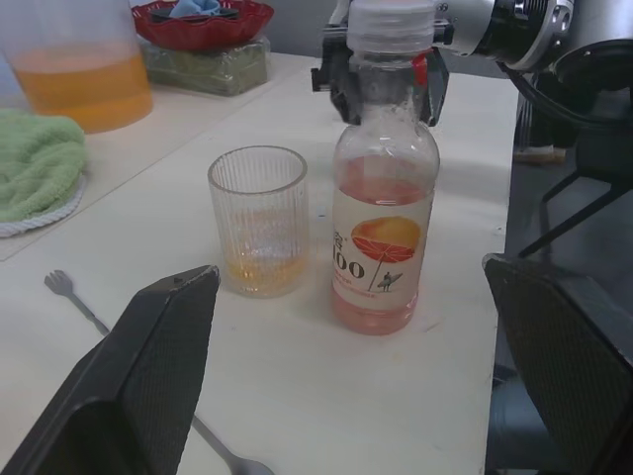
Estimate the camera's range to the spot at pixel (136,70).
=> 0.541m
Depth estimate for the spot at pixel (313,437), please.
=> 0.217m
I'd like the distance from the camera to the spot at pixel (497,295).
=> 0.096m
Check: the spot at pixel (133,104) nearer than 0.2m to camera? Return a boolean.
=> false
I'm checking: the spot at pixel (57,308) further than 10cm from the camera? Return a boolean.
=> true
